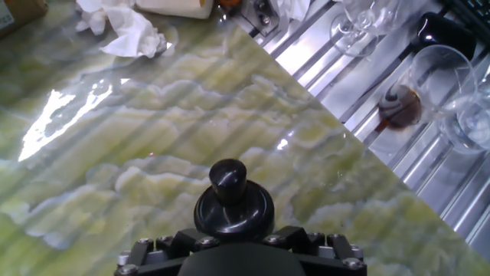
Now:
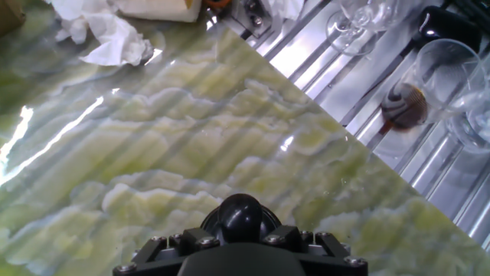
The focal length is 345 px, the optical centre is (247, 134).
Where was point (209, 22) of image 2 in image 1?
[220, 19]
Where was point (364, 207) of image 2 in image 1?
[358, 198]
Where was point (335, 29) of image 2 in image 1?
[338, 30]
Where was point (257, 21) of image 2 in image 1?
[265, 20]
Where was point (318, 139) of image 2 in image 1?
[317, 134]
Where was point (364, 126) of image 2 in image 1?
[361, 124]
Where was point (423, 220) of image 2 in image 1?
[411, 213]
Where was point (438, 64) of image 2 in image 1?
[433, 67]
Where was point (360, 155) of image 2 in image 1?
[357, 150]
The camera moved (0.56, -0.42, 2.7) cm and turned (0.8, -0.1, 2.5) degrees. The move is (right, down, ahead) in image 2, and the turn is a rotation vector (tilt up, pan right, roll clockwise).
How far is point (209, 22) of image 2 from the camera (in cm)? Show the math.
Same point in image 1: (220, 19)
Lens distortion: small
With the camera's turn undone = (220, 19) rotated by (-0.8, 0.1, -2.5) degrees = (216, 26)
Parallax in x = 216 − 209 = 7 px, too small to triangulate
Estimated depth ≈ 41.9 cm
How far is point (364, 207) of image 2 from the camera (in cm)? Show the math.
Same point in image 1: (358, 198)
Lens distortion: small
With the camera's turn undone = (358, 198) rotated by (-0.8, 0.1, -2.5) degrees = (362, 198)
Parallax in y = 198 − 207 = -9 px, too small to triangulate
Estimated depth ≈ 37.4 cm
